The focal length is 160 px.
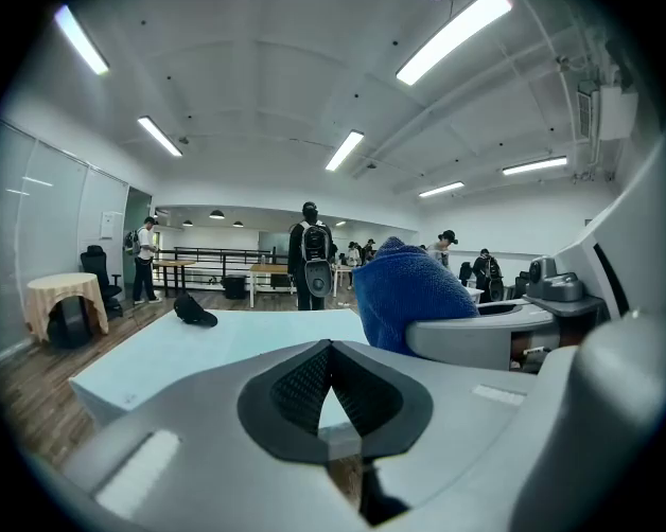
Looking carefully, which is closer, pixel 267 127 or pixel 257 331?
pixel 257 331

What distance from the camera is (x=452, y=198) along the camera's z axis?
407.2 cm

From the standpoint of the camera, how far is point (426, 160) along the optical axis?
2.959m

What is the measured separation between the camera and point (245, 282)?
315.7 centimetres

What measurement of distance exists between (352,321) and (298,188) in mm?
3796

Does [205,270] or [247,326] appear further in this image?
[205,270]

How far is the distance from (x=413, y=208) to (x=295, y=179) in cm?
403.7

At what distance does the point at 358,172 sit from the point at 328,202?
1202 mm

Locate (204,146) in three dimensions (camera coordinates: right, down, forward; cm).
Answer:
(-290.7, -270.2, 247.1)

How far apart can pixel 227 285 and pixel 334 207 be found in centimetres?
321.4

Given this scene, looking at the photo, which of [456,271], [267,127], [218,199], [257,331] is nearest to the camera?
[257,331]

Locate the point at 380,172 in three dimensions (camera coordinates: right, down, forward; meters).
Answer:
(1.293, -2.545, 3.881)

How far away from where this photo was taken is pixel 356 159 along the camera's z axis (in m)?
3.446

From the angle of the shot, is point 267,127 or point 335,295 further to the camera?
point 335,295

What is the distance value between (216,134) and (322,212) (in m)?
3.067

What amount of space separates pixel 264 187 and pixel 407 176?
12.414 feet

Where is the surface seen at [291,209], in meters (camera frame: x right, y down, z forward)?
(-1.035, -1.409, 3.752)

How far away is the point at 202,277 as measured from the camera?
337.4 cm

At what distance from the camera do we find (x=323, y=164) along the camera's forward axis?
12.333ft

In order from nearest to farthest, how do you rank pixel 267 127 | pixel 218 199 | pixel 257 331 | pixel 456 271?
pixel 257 331, pixel 267 127, pixel 218 199, pixel 456 271

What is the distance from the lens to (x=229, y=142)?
2.587 meters

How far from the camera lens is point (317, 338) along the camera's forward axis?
680 millimetres

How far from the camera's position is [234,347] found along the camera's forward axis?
0.526 m
